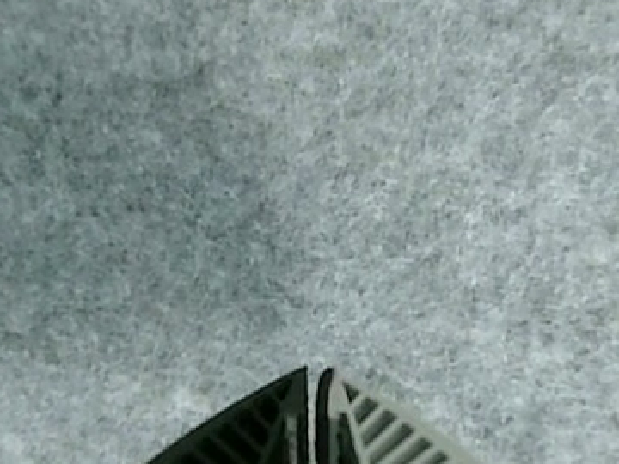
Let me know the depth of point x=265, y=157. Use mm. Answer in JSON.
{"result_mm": 138}
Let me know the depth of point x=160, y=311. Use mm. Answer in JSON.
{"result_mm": 139}
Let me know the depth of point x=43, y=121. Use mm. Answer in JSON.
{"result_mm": 140}
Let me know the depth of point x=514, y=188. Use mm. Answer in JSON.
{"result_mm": 137}
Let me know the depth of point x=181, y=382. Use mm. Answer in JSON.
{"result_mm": 139}
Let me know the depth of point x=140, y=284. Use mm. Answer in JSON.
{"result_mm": 139}
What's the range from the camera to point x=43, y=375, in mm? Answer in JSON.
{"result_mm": 140}
